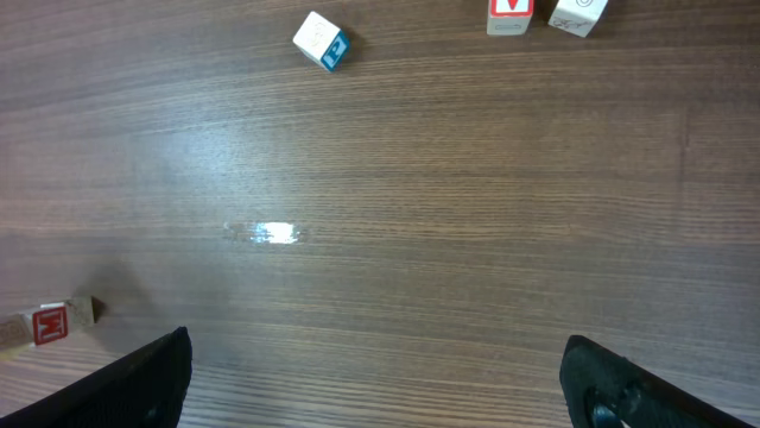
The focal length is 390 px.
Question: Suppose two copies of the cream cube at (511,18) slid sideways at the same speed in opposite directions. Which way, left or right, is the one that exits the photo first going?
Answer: Right.

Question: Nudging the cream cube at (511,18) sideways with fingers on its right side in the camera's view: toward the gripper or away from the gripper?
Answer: Toward the gripper.

